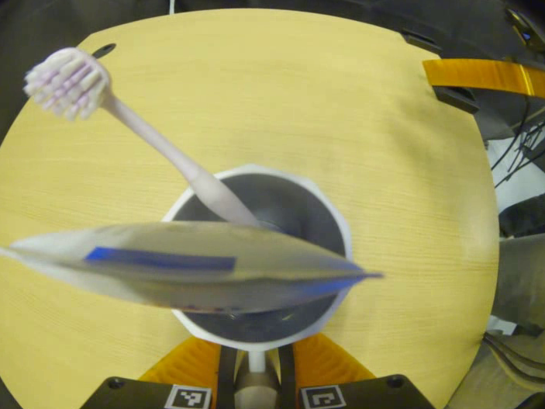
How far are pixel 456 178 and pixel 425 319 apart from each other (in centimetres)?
18.4

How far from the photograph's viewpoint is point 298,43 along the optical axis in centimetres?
25.9

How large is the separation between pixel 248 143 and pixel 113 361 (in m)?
0.304

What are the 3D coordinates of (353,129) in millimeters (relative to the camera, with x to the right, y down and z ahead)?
(84, -89, 235)

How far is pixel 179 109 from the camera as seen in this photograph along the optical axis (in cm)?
23.5

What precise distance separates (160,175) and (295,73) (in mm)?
199

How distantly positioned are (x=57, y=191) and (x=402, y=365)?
46.7 centimetres

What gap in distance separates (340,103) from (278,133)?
3.27 inches

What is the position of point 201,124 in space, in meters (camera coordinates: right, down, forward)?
(-0.071, -0.094, 0.232)

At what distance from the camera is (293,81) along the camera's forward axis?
0.806ft

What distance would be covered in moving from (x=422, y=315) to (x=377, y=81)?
1.011 feet

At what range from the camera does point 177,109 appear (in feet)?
0.772

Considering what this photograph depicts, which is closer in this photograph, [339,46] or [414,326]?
[414,326]

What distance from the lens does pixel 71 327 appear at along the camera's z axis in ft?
0.575

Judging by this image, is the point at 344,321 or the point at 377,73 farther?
the point at 377,73

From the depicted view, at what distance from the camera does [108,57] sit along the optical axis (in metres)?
0.258

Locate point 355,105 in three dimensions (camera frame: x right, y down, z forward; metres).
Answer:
(0.093, -0.125, 0.241)

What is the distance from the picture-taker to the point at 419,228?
217 millimetres

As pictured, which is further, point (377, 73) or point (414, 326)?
point (377, 73)

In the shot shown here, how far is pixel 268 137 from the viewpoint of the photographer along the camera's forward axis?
0.757 ft

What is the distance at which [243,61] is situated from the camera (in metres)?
0.251
